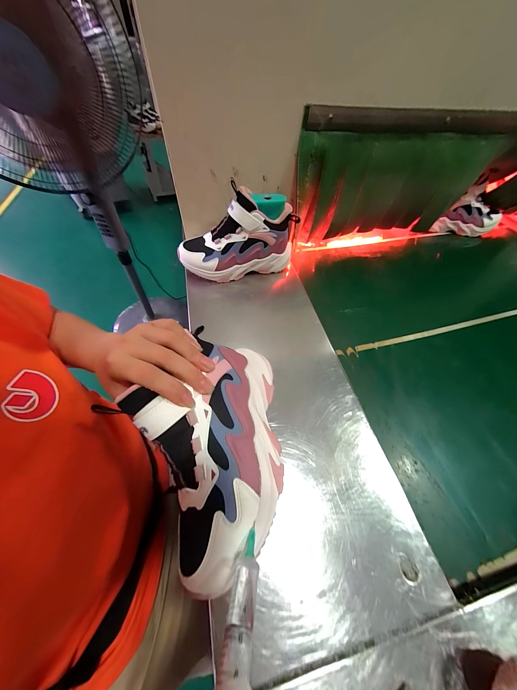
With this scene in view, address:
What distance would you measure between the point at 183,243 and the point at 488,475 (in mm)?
623

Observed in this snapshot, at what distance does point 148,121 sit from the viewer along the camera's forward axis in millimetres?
1683

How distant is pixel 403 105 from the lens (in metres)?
0.390

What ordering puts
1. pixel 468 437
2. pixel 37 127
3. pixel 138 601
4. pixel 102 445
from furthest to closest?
pixel 37 127 → pixel 468 437 → pixel 138 601 → pixel 102 445

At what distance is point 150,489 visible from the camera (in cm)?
36.1

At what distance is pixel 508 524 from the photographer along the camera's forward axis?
29.2 centimetres

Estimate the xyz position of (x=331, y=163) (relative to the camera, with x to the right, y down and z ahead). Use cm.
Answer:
(13.3, -33.1, 41.9)

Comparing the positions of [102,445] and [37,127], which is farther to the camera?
[37,127]

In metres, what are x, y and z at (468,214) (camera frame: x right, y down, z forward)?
(0.592, -0.367, 0.645)

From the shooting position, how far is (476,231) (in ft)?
2.202

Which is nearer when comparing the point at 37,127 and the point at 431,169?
the point at 431,169

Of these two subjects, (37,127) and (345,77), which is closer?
(345,77)

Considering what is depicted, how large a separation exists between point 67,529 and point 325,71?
1.858ft

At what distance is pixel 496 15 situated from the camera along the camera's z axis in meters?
0.283

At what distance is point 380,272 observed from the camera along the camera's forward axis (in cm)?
59.1

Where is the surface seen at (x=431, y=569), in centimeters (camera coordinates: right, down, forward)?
(18.0, 23.4, 23.9)

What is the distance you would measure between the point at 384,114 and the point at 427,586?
2.171 feet

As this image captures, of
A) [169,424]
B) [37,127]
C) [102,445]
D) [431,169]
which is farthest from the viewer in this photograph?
[37,127]

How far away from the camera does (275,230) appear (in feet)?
1.425

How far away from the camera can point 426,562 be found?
0.242m

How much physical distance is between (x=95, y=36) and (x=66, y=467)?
107.4 centimetres

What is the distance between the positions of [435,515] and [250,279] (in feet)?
1.572

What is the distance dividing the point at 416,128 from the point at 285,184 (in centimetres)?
25.0
